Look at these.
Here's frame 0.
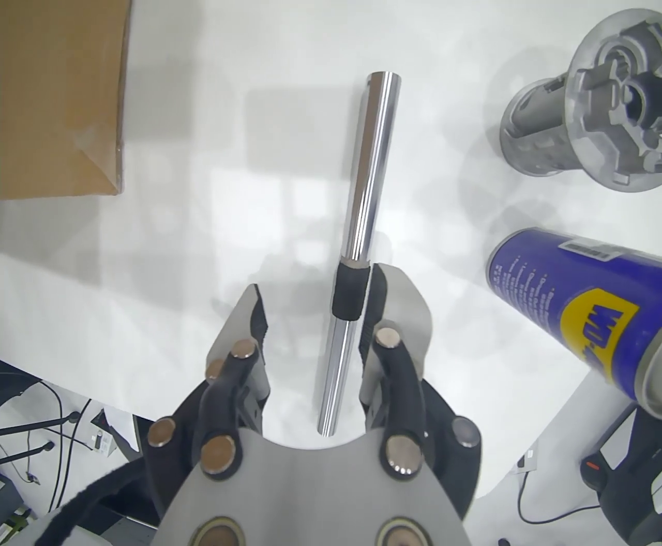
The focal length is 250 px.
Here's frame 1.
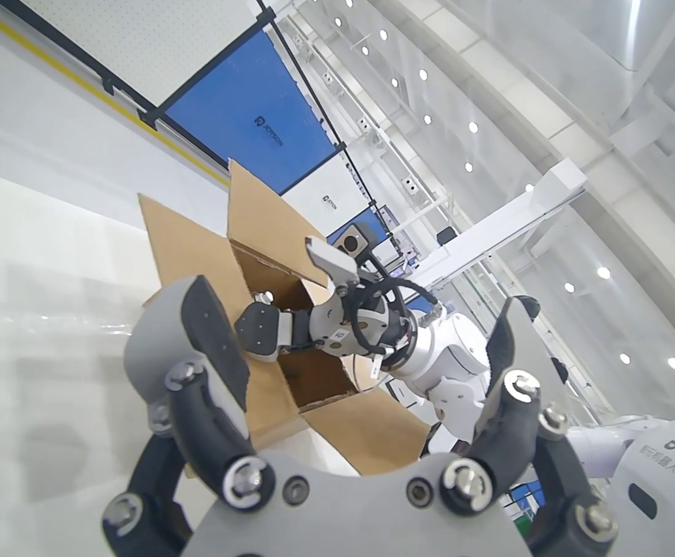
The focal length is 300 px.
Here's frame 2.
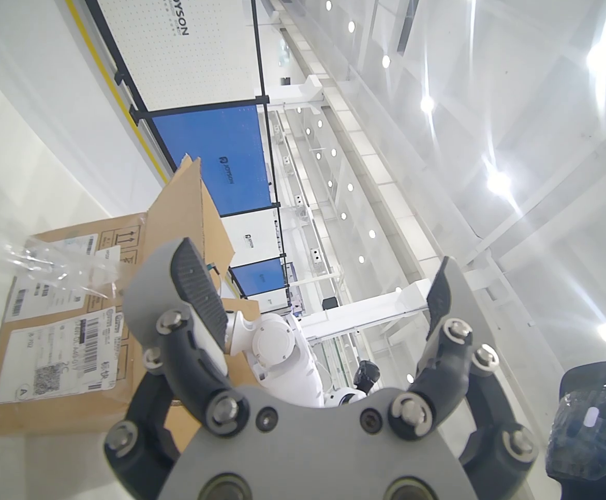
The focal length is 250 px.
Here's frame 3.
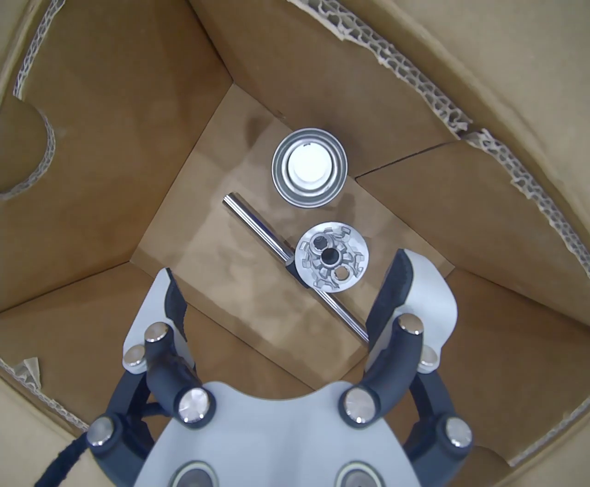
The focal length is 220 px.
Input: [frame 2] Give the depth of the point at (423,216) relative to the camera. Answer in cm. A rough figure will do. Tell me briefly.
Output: 500 centimetres.
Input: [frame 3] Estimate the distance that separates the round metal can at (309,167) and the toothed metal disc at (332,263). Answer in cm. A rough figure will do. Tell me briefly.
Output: Roughly 9 centimetres.
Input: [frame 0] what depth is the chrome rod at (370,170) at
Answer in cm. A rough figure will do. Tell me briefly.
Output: Around 13 centimetres.
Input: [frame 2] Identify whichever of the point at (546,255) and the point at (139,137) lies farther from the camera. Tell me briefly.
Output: the point at (546,255)
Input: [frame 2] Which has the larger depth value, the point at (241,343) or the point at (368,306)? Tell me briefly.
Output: The point at (368,306) is farther.
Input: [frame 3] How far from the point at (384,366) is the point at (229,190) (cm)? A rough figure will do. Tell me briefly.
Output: Roughly 21 centimetres in a straight line.
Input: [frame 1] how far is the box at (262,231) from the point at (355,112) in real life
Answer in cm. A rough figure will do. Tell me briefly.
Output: ~696 centimetres
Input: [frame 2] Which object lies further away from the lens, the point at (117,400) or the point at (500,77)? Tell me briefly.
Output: That would be the point at (500,77).
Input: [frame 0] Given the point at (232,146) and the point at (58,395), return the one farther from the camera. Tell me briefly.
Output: The point at (58,395) is more distant.
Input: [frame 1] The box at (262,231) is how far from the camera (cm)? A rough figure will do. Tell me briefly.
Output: The box at (262,231) sits about 45 centimetres away.
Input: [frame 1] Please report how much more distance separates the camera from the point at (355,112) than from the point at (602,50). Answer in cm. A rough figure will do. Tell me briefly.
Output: The gap is 345 centimetres.
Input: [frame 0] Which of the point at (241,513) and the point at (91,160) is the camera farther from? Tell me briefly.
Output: The point at (91,160) is deeper.
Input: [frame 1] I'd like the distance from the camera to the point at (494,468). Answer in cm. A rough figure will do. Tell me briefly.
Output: 6 centimetres, roughly.
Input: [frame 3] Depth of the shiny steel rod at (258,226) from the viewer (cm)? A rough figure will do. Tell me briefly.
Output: It's roughly 22 centimetres from the lens.
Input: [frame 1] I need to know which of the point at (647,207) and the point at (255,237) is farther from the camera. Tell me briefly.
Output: The point at (647,207) is further.
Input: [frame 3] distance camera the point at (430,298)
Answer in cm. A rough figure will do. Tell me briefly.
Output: Maybe 8 centimetres.
